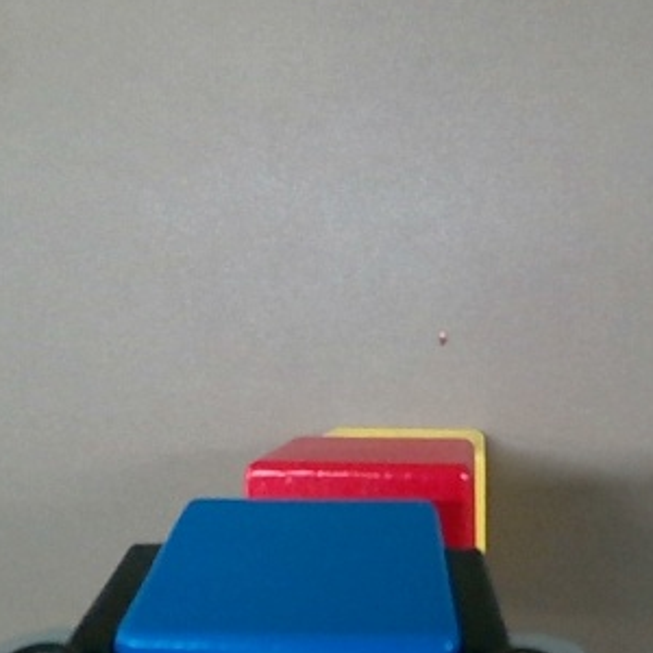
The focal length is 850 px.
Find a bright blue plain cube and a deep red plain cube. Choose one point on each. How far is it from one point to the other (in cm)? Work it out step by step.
Bright blue plain cube: at (286, 643), depth ≈ 12.2 cm
Deep red plain cube: at (314, 469), depth ≈ 18.4 cm
Offset in the image plane ≈ 1.2 cm
Depth offset = 18.4 − 12.2 = 6.2 cm
Total distance = √(offset in the image plane² + depth offset²) = √(1.2² + 6.2²) = 6.3 cm
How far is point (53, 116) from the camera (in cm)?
30.2
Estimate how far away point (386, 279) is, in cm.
28.1
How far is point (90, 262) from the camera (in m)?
0.297
